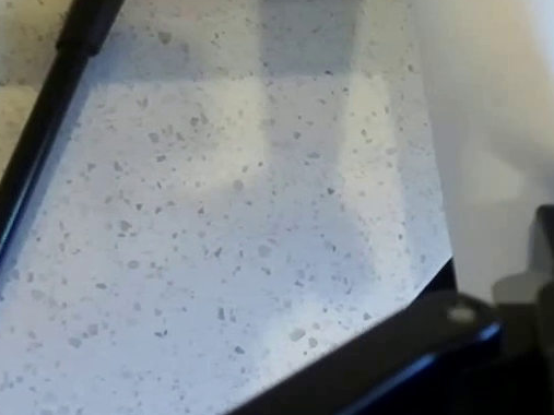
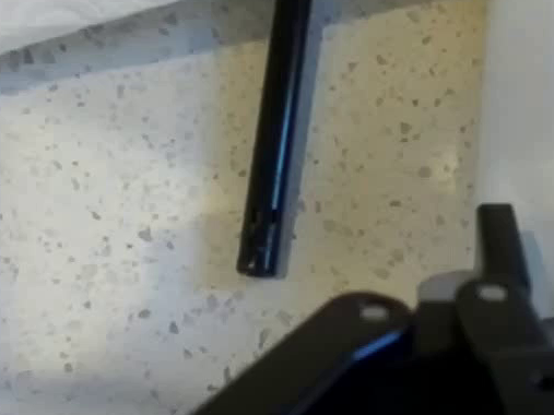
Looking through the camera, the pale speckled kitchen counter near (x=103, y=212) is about 22.5 cm away.
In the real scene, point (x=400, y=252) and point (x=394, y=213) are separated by 1.2 cm, point to point.
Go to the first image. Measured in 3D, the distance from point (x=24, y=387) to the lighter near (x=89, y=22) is 13.2 cm.
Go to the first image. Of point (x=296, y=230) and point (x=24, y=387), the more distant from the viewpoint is point (x=296, y=230).
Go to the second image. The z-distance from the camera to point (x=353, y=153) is 23.3 cm.
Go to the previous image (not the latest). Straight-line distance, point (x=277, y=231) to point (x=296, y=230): 0.9 cm.
